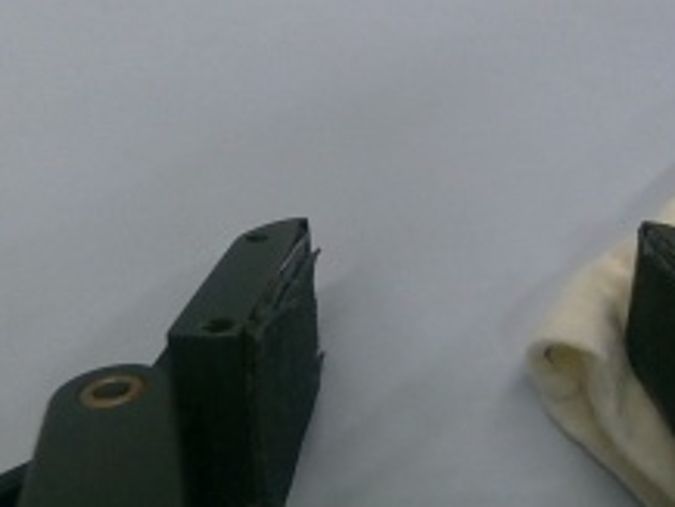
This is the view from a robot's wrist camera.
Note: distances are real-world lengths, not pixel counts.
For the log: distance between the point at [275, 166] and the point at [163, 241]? About 2.5 cm.
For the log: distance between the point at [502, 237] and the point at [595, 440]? About 4.2 cm.
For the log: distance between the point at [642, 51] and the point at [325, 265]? About 8.6 cm.
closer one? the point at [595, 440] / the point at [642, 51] The point at [595, 440].
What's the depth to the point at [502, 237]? About 12.0 cm.
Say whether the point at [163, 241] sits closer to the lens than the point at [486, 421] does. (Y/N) N.
